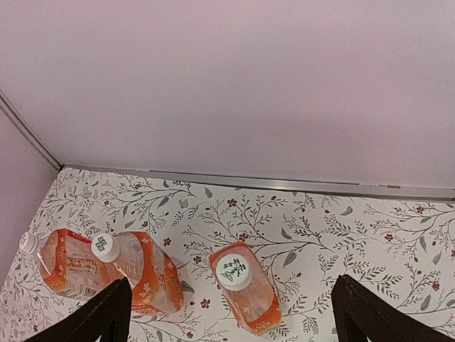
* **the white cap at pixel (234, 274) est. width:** 3.0 cm.
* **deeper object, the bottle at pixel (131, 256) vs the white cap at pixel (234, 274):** The bottle.
